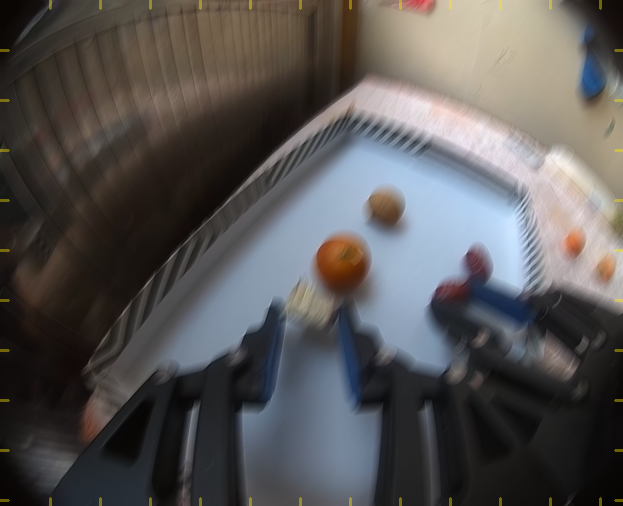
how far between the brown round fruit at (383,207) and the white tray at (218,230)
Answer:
0.117m
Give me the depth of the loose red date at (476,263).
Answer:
0.143m
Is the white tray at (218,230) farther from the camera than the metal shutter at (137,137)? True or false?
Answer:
False
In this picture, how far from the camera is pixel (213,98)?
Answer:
0.258m
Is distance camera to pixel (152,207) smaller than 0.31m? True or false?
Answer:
True
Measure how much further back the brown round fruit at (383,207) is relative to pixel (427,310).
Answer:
0.026m
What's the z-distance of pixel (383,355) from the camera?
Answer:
0.079m
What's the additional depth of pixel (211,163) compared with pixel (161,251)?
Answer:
0.042m
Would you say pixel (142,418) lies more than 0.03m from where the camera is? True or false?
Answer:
True
